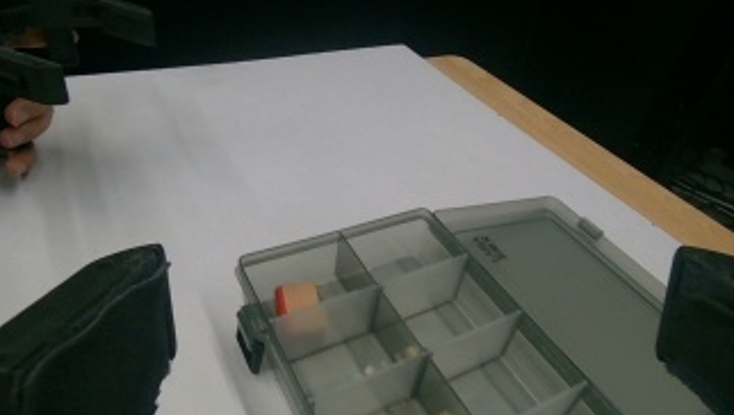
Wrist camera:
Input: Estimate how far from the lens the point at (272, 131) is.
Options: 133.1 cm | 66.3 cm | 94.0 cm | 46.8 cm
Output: 46.8 cm
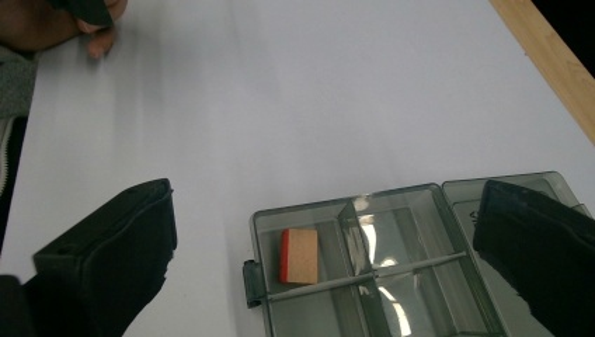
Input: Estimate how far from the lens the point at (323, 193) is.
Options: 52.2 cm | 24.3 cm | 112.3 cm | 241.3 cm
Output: 24.3 cm
